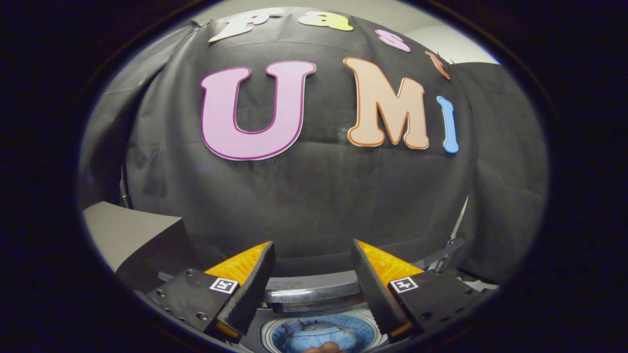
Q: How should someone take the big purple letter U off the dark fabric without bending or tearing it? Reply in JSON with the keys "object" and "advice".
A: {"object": "purple letter U", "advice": "Support both arms of the letter and ease it away from the fabric slowly and evenly, rather than pulling on one end."}
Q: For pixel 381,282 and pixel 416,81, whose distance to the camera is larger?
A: Pixel 416,81 lies farther out.
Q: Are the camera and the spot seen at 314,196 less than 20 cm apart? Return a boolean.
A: False
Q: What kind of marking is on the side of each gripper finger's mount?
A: A black-and-white square tag
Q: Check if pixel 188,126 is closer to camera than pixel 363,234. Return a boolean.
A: True
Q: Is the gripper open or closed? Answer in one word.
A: Open
